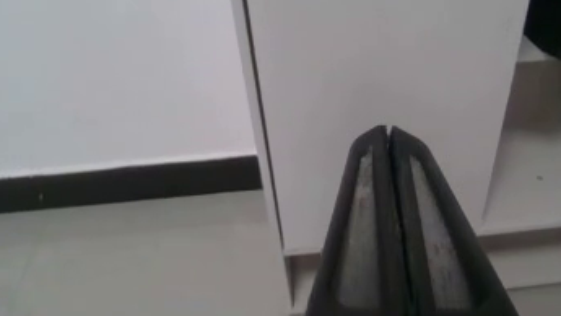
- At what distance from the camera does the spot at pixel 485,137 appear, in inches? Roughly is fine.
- 22 inches or so.
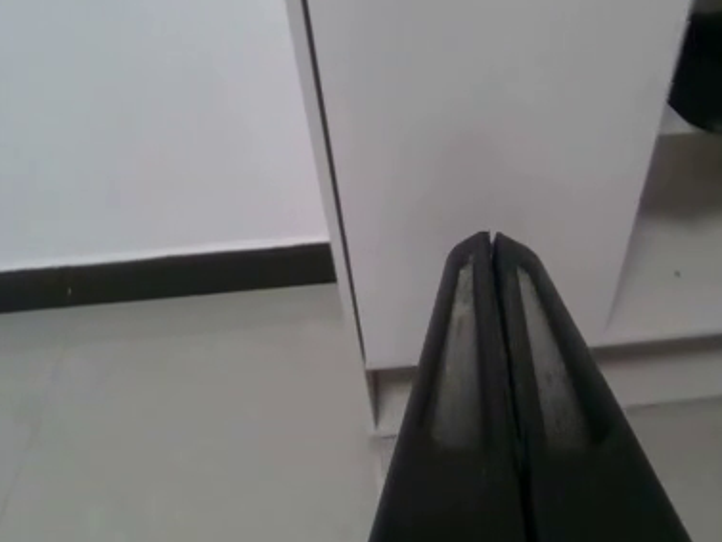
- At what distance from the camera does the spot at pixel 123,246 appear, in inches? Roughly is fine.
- 34 inches or so.
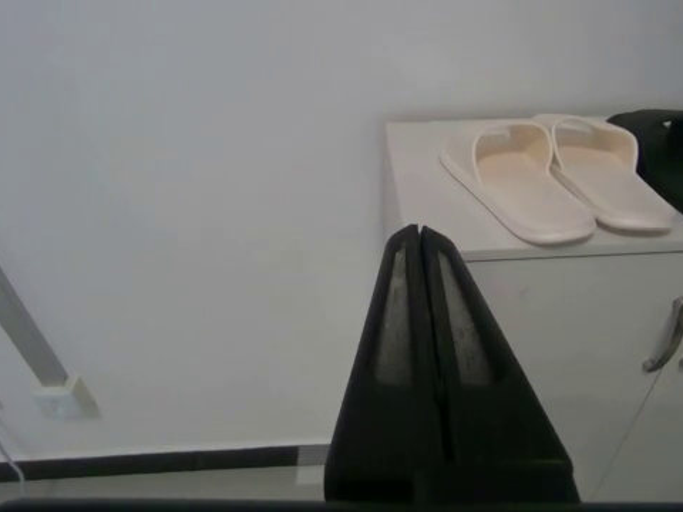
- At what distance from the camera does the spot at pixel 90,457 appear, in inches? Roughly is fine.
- 39 inches or so.
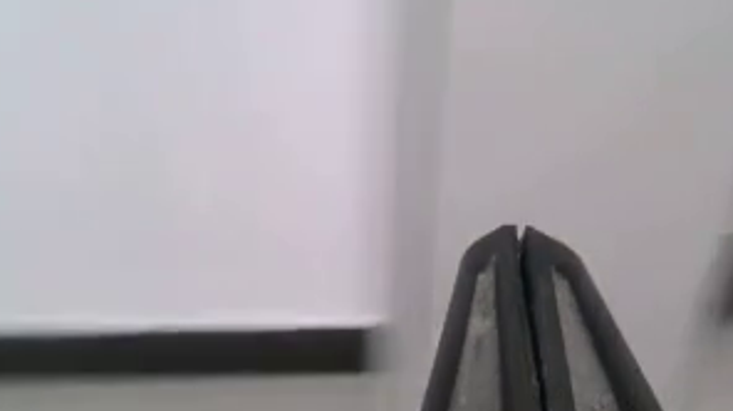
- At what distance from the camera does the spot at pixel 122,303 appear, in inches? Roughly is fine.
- 37 inches or so.
